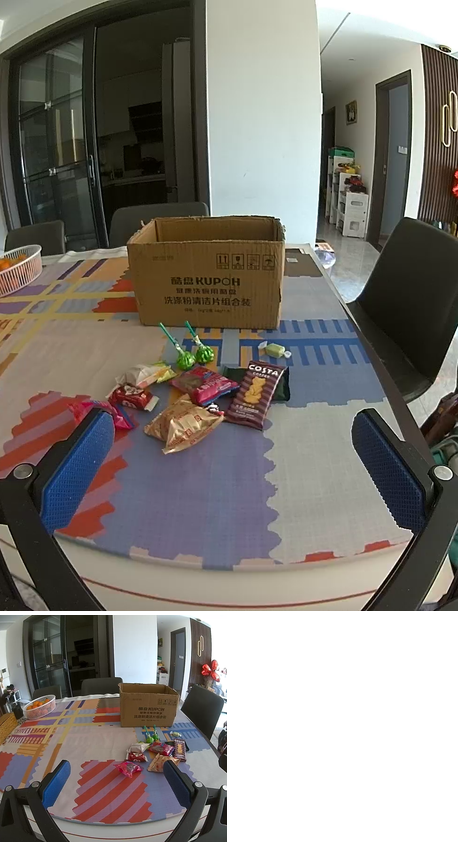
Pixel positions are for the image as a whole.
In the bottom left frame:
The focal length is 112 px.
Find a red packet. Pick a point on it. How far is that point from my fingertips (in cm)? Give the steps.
Where the fingertips would meet: pixel (116, 758), depth: about 13.1 cm
Red packet: pixel (136, 757), depth: about 31.3 cm
Ahead = object depth - fingertip depth = 31.3 - 13.1 = 18.2 cm
Right of the fingertips: about 5.8 cm
Down from the fingertips: about 4.7 cm
Distance = sqrt(ahead^2 + right^2 + down^2) = sqrt(18.2^2 + 5.8^2 + 4.7^2) = 19.7 cm
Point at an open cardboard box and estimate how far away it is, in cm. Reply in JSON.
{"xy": [148, 707], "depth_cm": 40.1}
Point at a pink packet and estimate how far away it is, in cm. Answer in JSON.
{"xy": [128, 768], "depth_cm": 26.0}
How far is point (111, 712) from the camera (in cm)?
58.4
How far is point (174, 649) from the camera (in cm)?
253.8
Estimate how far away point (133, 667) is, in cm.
136.5
